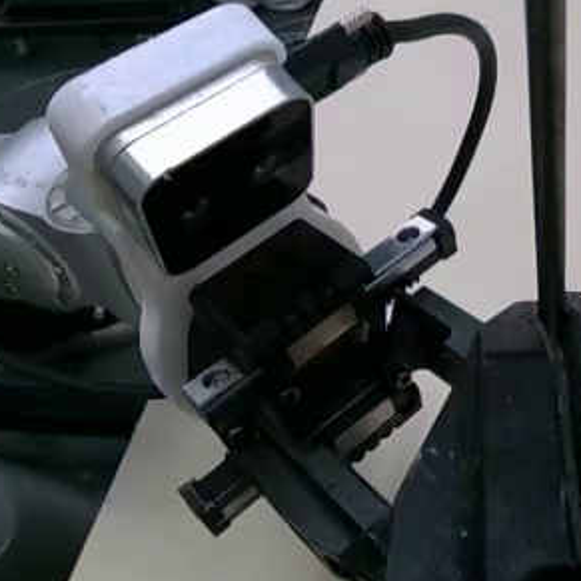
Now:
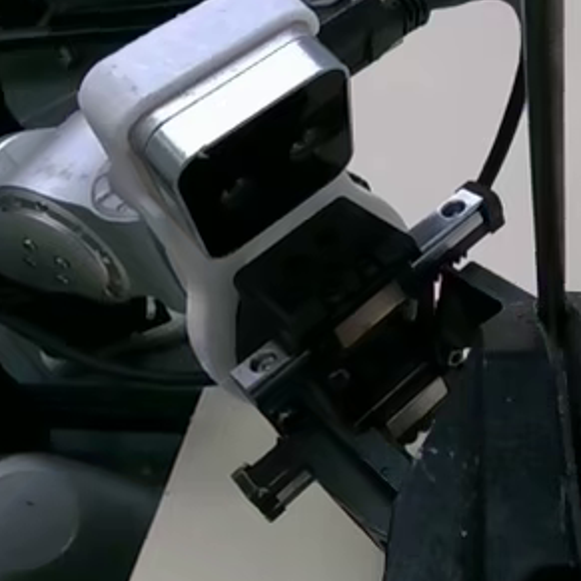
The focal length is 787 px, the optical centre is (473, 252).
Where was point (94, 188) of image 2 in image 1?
[50, 198]
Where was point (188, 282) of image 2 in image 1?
[143, 297]
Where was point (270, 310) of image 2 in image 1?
[224, 328]
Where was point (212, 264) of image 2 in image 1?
[169, 281]
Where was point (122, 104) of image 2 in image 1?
[90, 124]
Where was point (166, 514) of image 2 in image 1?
[106, 520]
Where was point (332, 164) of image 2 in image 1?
[292, 187]
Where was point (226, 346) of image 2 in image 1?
[178, 361]
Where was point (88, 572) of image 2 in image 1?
[23, 579]
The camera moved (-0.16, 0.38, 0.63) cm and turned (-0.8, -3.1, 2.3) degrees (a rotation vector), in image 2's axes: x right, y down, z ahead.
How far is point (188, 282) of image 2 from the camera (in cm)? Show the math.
Match in image 1: (143, 297)
Lens distortion: small
Without the rotation = (143, 297) rotated by (0.8, 3.1, -2.3) degrees = (194, 297)
Disparity in y = 297 - 282 = 15 px
Pixels from centre = 297 - 252 = 45 px
Depth = (focal length · move down - pixels from centre · move ahead) / disparity = (787 · 0.38 - 45 · 0.63) / 15 = (299.06 - 28.35) / 15 = 270.71 / 15 = 18.0 cm
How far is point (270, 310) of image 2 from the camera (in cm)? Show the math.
Match in image 1: (224, 328)
Lens distortion: small
Without the rotation = (224, 328) rotated by (0.8, 3.1, -2.3) degrees = (273, 325)
Disparity in y = 325 - 310 = 15 px
Pixels from centre = 325 - 252 = 73 px
Depth = (focal length · move down - pixels from centre · move ahead) / disparity = (787 · 0.38 - 73 · 0.63) / 15 = (299.06 - 45.99) / 15 = 253.07 / 15 = 16.9 cm
